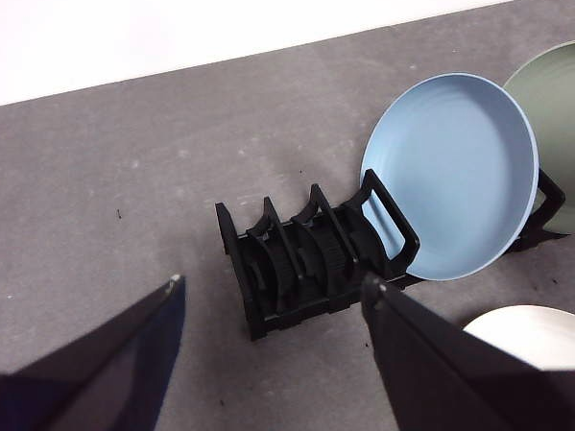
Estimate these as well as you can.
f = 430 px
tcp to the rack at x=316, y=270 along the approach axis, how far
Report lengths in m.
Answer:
0.297m more.
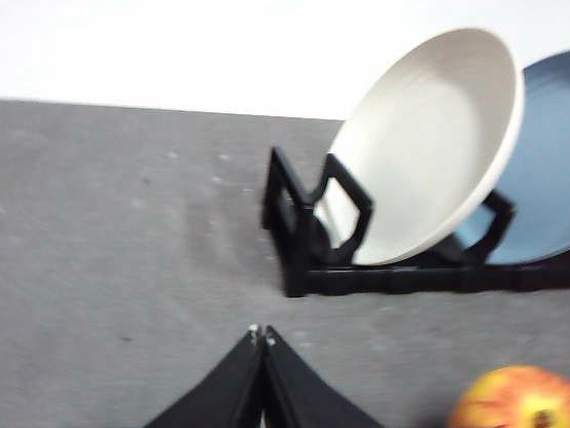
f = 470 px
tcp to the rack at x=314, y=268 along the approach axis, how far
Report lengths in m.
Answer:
0.221m more.
